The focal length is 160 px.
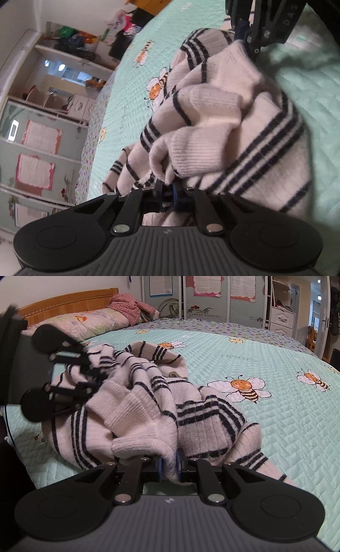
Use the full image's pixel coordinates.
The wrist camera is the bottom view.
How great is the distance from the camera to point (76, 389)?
0.173 m

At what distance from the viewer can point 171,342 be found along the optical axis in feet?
2.062

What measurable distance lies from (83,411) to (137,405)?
7.5 centimetres

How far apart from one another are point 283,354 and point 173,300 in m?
2.209

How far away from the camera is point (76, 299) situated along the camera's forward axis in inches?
43.37

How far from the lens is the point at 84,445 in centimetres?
14.2

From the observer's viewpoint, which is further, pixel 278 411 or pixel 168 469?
pixel 278 411

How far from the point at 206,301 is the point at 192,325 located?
1.321 meters

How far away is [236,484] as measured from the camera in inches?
2.48

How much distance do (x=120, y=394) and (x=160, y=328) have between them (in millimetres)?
1044

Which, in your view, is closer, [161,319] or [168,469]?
[168,469]

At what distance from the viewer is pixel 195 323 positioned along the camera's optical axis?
1.185 meters

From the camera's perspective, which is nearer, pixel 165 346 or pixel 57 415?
pixel 57 415

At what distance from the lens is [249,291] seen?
1.517 meters

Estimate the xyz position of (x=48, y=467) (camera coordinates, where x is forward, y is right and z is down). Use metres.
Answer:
(0.156, -0.165, 0.071)

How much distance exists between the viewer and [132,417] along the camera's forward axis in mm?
141

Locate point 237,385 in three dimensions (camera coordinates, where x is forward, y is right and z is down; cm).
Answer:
(31.4, 14.2, -6.3)
